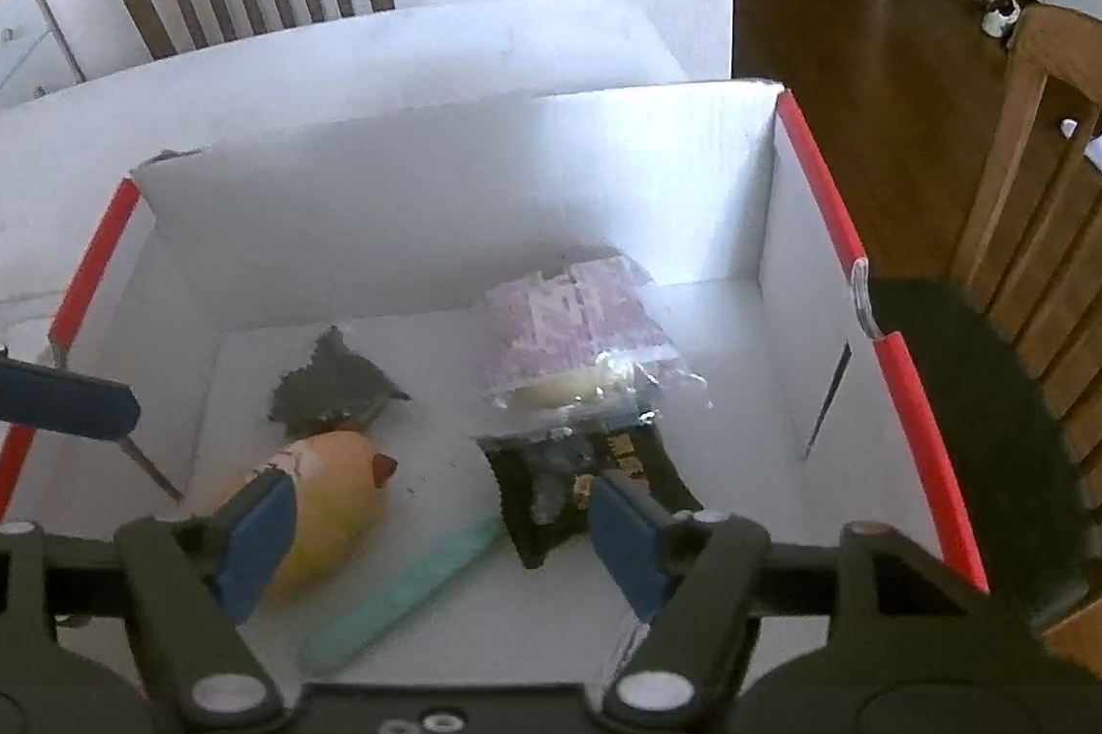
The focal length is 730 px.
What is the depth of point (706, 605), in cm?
7.2
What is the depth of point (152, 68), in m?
0.625
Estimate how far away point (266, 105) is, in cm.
52.5
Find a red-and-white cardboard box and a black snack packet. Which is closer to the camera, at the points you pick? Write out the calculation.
Red-and-white cardboard box: pixel (220, 255), depth ≈ 32.9 cm
Black snack packet: pixel (544, 474), depth ≈ 25.2 cm
Depths: 25.2 < 32.9
Closer: black snack packet
